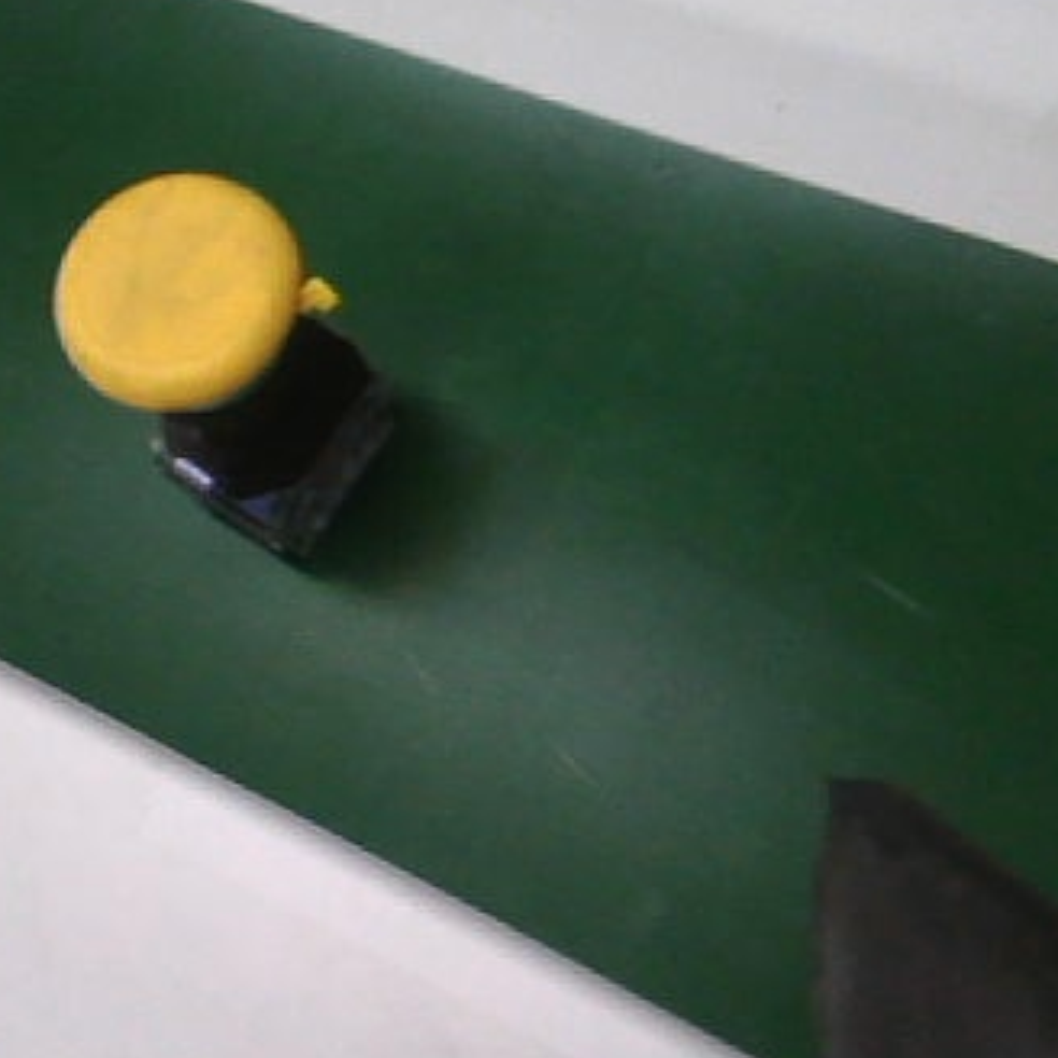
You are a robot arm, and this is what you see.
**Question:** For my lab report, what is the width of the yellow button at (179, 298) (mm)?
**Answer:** 36 mm.

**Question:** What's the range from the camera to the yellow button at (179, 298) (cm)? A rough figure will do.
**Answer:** 23 cm.

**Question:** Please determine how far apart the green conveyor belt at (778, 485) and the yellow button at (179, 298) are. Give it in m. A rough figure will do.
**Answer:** 0.12 m.

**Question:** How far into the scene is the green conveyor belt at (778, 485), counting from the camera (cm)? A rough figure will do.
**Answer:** 28 cm.

